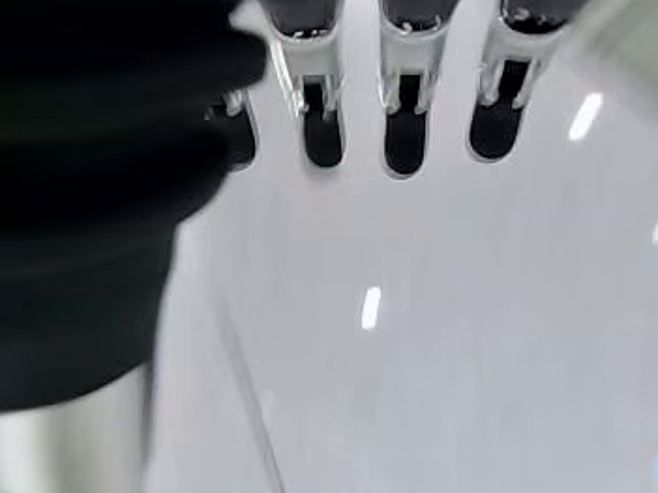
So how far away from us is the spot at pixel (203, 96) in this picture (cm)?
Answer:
About 6.8 cm
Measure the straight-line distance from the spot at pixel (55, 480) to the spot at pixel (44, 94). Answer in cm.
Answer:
About 7.7 cm
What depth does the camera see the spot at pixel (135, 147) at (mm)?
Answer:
About 65 mm
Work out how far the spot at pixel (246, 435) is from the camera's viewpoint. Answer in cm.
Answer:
About 75.5 cm
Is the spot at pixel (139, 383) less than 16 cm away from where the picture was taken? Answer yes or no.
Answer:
Yes
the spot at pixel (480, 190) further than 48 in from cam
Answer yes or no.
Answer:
No
